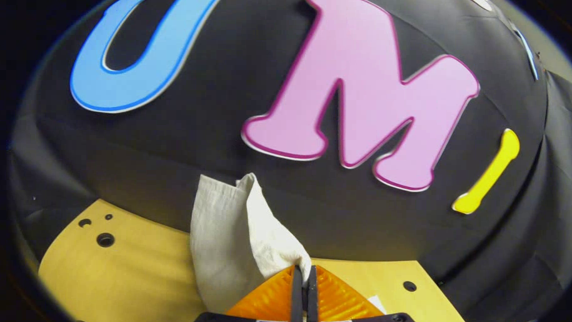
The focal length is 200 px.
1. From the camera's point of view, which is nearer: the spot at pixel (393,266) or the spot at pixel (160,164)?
the spot at pixel (160,164)
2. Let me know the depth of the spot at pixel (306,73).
22.5 centimeters
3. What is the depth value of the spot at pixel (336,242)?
40.2 centimeters
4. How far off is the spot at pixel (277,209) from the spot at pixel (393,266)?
48.4 centimeters
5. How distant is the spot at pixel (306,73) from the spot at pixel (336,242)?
38.6 centimeters
